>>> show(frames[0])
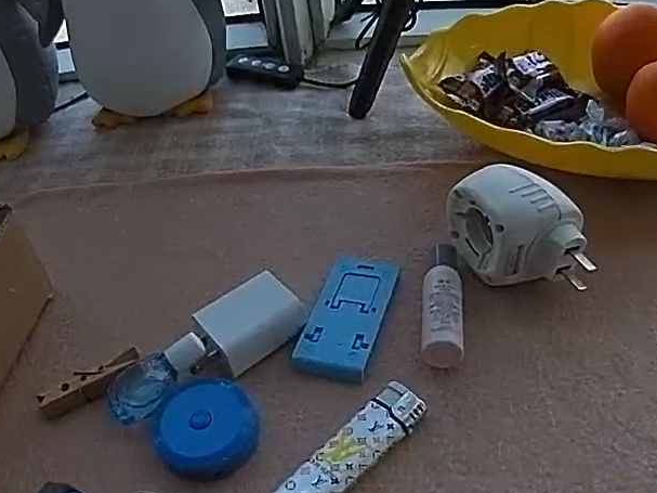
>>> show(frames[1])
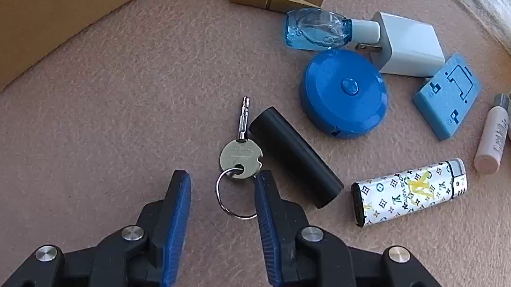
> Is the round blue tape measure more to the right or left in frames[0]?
left
